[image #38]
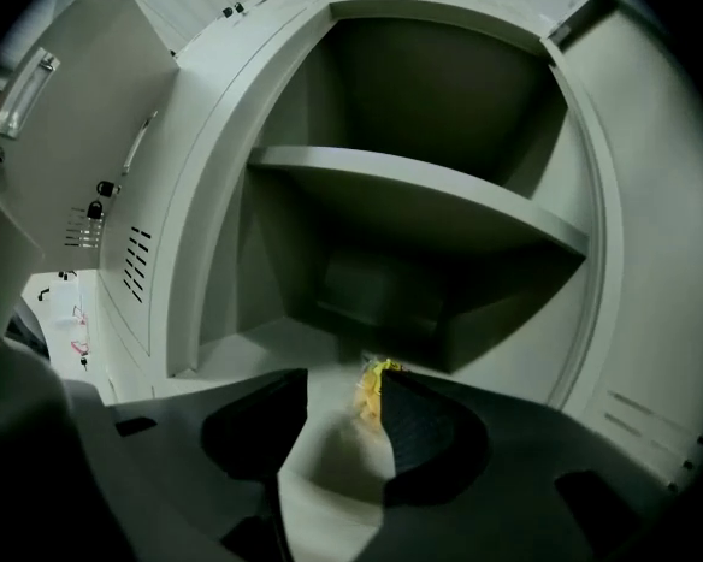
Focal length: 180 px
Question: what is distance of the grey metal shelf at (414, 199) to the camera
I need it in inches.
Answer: 5.7 in.

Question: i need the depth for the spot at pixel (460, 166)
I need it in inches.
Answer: 13.8 in.

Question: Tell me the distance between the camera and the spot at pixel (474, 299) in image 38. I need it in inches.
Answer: 11.3 in.

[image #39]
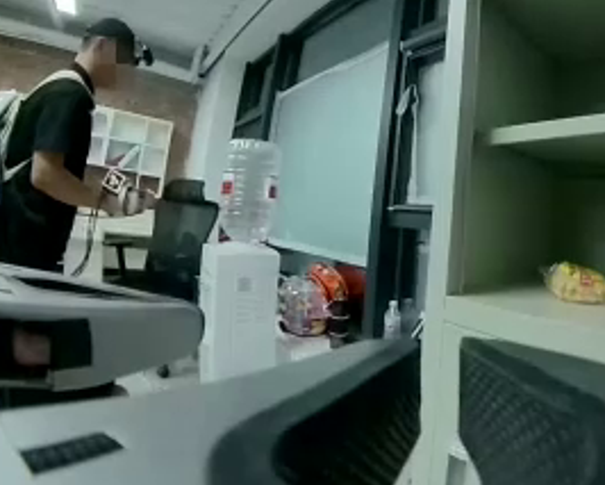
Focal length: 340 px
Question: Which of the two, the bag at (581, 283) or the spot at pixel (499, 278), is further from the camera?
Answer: The spot at pixel (499, 278).

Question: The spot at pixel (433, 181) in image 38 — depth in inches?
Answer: 4.4 in.

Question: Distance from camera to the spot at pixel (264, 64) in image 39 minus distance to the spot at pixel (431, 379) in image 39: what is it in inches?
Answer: 115.2 in.

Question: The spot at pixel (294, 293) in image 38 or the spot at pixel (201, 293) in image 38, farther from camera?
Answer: The spot at pixel (294, 293) in image 38.

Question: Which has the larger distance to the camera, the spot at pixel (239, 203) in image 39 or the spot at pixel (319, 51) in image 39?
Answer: The spot at pixel (319, 51) in image 39.

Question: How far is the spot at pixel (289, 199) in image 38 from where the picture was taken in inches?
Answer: 9.0 in.

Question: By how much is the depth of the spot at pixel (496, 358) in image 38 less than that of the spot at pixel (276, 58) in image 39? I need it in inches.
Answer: 105.3 in.

